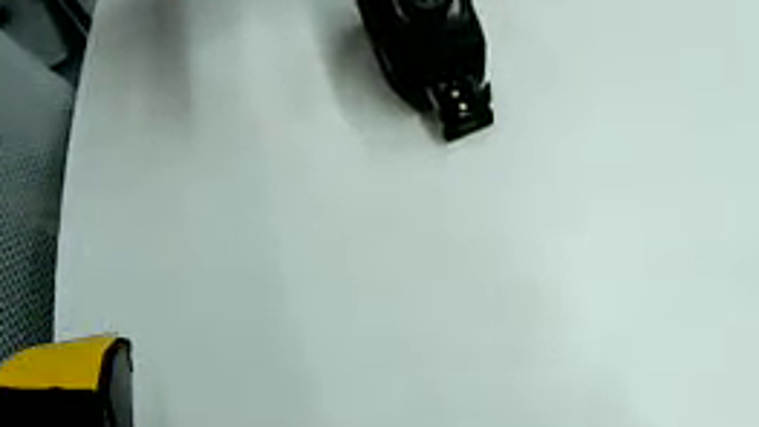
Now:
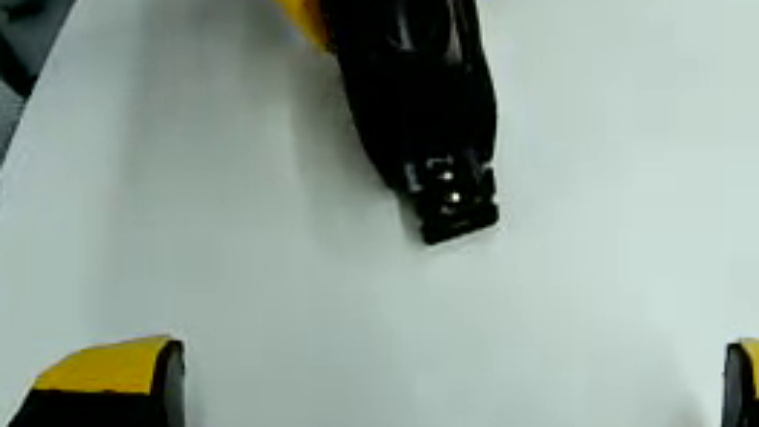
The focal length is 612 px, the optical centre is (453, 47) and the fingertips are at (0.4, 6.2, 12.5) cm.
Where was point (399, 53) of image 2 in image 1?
[422, 9]
